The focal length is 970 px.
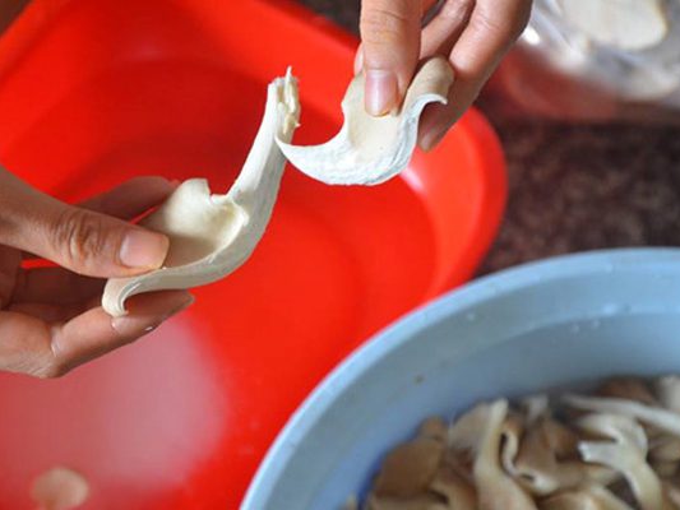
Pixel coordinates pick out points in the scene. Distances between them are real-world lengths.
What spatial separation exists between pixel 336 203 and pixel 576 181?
0.22 m

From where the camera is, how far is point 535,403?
2.27ft

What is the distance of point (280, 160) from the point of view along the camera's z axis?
0.52 m

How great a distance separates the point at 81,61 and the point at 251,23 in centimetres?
15

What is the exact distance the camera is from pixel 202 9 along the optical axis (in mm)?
833

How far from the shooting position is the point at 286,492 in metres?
0.59

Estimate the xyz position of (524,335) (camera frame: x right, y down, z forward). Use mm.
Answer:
(125, 55, 654)

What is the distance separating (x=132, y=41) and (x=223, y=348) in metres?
0.29

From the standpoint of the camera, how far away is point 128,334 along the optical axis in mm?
527

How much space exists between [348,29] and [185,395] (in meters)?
0.38

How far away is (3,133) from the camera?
30.5 inches

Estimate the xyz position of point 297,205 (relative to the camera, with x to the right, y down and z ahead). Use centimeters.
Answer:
(-4, -4, 85)

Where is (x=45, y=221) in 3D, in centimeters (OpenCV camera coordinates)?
(-15, -2, 48)

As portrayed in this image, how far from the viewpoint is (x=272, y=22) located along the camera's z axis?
0.81 m

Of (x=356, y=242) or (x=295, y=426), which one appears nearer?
(x=295, y=426)

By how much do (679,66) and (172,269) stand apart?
1.59 feet

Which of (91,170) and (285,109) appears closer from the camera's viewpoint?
(285,109)

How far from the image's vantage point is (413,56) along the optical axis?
0.50 metres

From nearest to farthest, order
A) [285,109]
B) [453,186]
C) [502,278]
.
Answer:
[285,109] → [502,278] → [453,186]

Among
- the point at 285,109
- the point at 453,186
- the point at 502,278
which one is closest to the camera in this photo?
the point at 285,109

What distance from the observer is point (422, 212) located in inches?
31.7

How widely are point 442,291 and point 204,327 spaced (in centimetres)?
22

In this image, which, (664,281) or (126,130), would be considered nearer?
(664,281)
